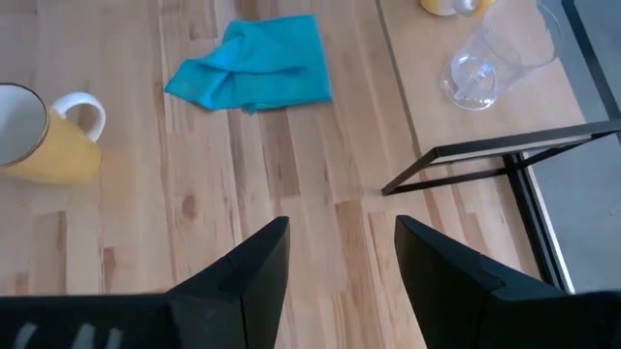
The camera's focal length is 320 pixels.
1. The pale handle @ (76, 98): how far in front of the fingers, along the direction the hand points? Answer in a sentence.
To be level with the pale handle @ (76, 98), the gripper must still advance 262 millimeters.
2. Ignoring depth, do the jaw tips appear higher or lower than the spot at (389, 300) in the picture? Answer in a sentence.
The jaw tips are higher in the picture.
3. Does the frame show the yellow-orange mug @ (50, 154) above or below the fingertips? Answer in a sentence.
In the frame, the yellow-orange mug @ (50, 154) is above the fingertips.
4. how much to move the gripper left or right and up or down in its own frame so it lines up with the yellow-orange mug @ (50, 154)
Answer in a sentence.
The in-plane displacement from the gripper axis to the yellow-orange mug @ (50, 154) amounts to 299 millimeters to the left and 42 millimeters down.
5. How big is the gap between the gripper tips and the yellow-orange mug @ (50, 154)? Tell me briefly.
Distance from the fingertips to the yellow-orange mug @ (50, 154): 378 millimeters.
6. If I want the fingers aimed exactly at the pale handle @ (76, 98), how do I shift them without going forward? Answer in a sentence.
To point right at the pale handle @ (76, 98), I need to shift 282 millimeters to the left and 13 millimeters up.
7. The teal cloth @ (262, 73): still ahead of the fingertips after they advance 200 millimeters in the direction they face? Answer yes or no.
Yes.
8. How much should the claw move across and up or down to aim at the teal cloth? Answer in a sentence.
Depth aside, aligning with the teal cloth needs a move of 92 millimeters to the left and 33 millimeters up.
